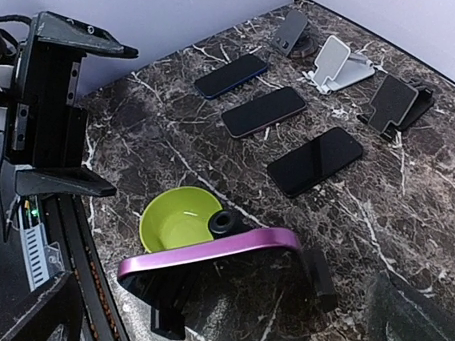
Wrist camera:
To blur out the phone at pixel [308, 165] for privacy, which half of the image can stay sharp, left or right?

Left.

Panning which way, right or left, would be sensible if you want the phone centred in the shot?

Right.

